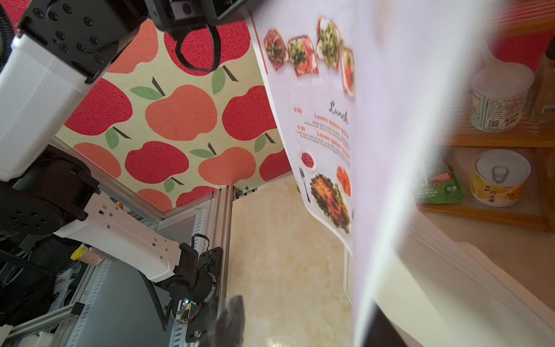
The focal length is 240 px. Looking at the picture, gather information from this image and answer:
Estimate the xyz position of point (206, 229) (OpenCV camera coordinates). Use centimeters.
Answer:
(-21.2, 15.9, 75.0)

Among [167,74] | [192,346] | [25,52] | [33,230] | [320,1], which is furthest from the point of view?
[167,74]

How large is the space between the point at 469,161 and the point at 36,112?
2.199 feet

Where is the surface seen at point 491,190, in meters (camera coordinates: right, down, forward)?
(0.372, 0.027, 0.381)

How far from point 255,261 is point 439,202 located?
43.1 centimetres

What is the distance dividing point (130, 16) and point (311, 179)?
19.8 cm

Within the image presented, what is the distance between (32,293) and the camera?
120.0 cm

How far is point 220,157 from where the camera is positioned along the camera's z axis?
0.755 m

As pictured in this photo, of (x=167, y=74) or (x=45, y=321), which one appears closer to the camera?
(x=167, y=74)

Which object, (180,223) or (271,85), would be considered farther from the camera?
(180,223)

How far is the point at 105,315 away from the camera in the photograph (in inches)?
28.45

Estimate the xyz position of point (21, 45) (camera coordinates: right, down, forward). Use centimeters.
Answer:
(-19.1, -8.9, 19.7)

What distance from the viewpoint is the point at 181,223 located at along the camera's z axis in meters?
0.829

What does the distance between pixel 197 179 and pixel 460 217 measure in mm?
723

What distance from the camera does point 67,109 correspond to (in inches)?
9.28

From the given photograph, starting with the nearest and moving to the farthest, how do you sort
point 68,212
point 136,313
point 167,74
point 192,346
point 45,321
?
1. point 68,212
2. point 192,346
3. point 167,74
4. point 136,313
5. point 45,321

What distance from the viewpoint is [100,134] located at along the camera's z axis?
2.242ft

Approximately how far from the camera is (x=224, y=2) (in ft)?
0.477

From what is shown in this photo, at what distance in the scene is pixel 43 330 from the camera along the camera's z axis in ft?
2.609

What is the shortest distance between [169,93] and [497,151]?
2.337 feet

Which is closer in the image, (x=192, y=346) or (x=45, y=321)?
(x=192, y=346)

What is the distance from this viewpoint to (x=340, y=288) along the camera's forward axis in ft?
1.518
